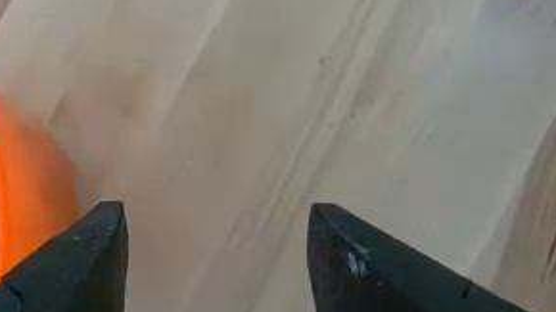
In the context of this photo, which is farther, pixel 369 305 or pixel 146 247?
pixel 146 247

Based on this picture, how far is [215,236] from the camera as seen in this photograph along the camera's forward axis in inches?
10.06

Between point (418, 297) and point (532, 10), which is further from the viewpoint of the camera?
point (532, 10)

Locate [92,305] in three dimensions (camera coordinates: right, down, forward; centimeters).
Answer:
(-2.2, 1.8, 7.3)

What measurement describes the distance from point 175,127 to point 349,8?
0.087 m

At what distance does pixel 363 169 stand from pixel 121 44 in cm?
11.3

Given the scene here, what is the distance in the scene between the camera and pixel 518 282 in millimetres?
256

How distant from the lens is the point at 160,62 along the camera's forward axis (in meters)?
0.260

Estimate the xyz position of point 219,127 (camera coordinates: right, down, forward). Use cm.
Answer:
(-2.5, -1.2, 25.8)

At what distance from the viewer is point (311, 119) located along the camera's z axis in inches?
10.19

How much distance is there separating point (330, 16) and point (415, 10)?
0.033 metres

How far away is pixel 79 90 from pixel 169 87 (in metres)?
0.040

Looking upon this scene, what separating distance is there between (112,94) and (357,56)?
0.339ft

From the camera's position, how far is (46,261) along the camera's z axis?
76 mm

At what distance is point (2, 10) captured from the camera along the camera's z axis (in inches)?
10.23

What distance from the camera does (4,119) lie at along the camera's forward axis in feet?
0.570

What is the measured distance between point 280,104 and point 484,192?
0.085 metres

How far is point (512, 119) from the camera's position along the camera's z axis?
26.0 centimetres

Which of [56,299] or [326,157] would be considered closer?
[56,299]

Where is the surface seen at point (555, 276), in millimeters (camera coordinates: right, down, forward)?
(102, 45, 256)

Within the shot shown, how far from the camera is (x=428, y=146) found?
259 millimetres
